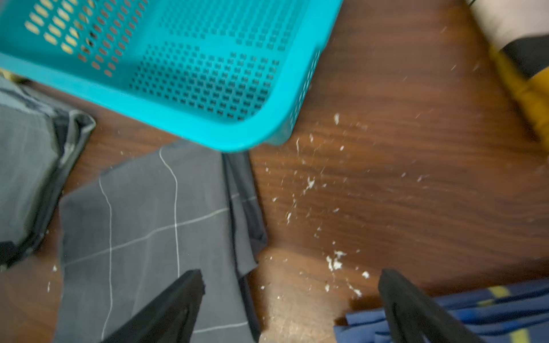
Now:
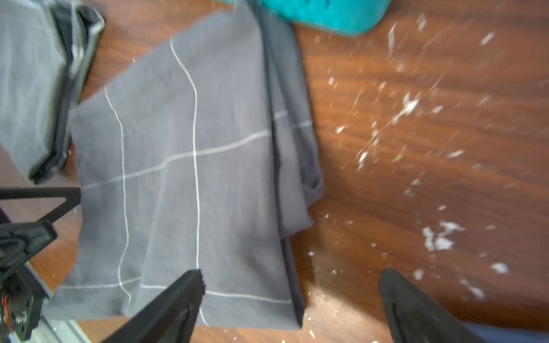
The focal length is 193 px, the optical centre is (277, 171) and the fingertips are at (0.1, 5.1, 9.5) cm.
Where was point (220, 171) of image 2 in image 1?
[195, 236]
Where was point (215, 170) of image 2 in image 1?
[191, 236]
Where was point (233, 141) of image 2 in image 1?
[204, 214]
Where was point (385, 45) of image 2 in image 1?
[295, 149]
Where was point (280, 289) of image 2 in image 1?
[239, 314]
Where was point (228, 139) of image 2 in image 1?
[201, 213]
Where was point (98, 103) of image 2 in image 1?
[90, 190]
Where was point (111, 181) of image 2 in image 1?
[97, 254]
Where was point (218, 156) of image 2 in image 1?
[193, 225]
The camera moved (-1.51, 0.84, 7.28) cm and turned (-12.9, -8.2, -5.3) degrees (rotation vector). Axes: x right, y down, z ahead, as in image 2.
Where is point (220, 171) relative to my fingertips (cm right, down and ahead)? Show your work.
Match in image 1: (195, 236)
Lens distortion: small, but non-square pixels can throw off triangulation
Depth ≈ 13.4 cm
Right of the camera = (x - centre x) · depth / focal length = (220 - 277) · 13.4 / 193 = -4.0 cm
Down from the camera = (y - centre y) · depth / focal length = (171 - 171) · 13.4 / 193 = 0.0 cm
Offset = (right, down, depth) - fingertips = (-4.0, 0.0, 13.4) - (0.1, 5.1, 9.5) = (-4.1, -5.1, 3.9) cm
Would closing now pinch that exact spot? no
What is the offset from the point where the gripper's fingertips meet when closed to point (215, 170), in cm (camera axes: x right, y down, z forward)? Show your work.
Match in image 1: (191, 236)
Lens distortion: small, but non-square pixels can throw off triangulation
Depth ≈ 13.5 cm
Right of the camera = (x - centre x) · depth / focal length = (215 - 277) · 13.5 / 193 = -4.3 cm
Down from the camera = (y - centre y) · depth / focal length = (170 - 171) · 13.5 / 193 = -0.1 cm
Offset = (right, down, depth) - fingertips = (-4.3, -0.1, 13.5) - (0.1, 5.1, 9.5) = (-4.4, -5.2, 4.0) cm
Would closing now pinch that exact spot? no
